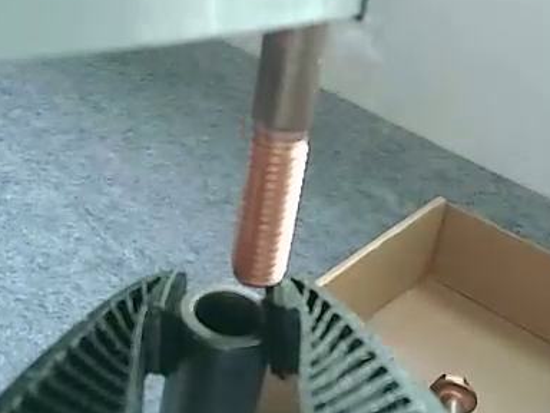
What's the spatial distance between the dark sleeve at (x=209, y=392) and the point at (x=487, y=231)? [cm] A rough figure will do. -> 26
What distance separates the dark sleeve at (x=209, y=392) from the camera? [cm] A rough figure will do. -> 12
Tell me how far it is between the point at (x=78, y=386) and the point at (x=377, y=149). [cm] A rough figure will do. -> 46
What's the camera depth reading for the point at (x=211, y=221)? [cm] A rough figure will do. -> 41
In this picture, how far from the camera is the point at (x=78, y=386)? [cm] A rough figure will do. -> 9
